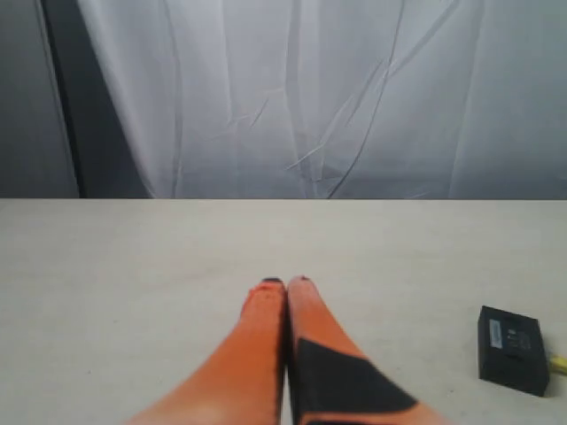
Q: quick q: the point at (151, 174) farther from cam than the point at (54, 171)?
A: No
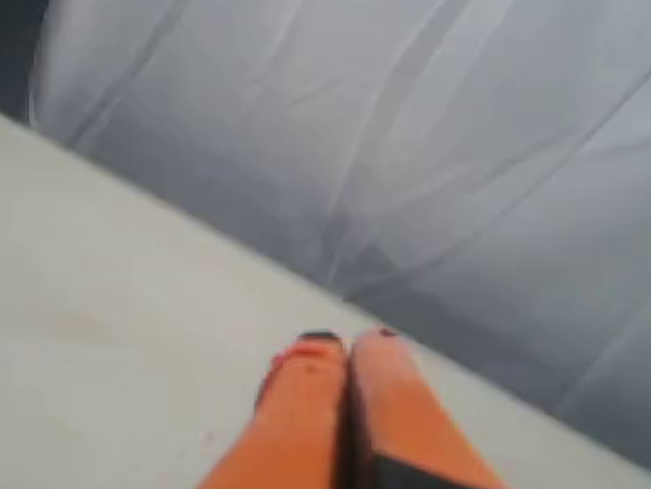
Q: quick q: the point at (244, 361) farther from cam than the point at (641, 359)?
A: No
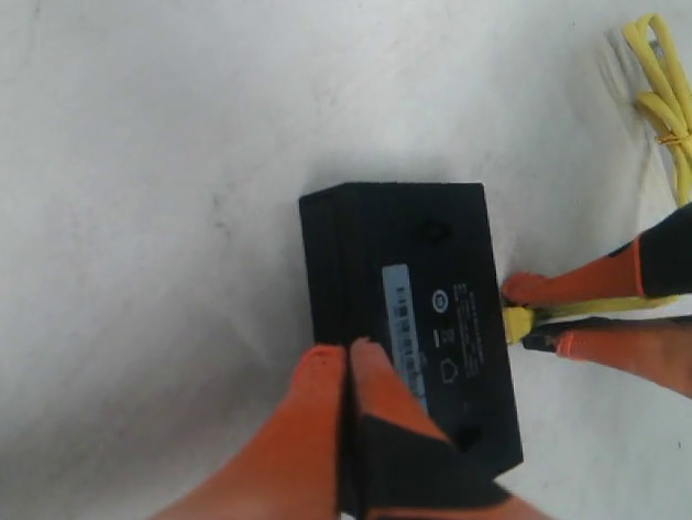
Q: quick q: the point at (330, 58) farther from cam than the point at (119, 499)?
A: Yes
